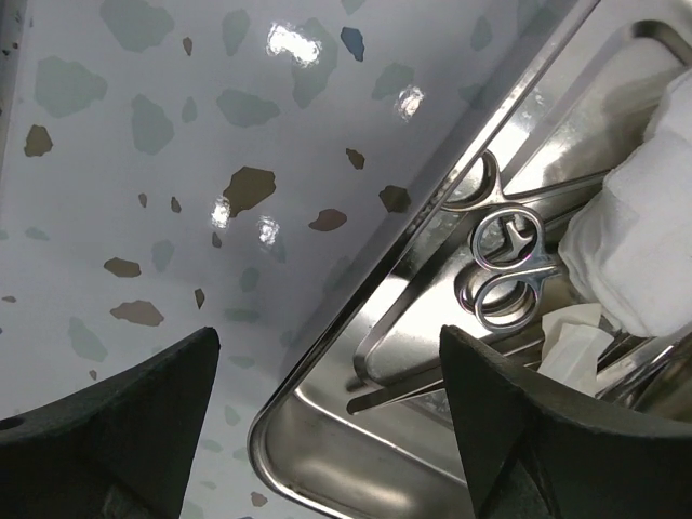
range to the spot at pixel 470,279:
17 cm
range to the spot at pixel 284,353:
18 cm
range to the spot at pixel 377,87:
14 cm
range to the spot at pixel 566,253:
15 cm
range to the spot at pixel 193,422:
12 cm
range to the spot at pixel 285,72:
14 cm
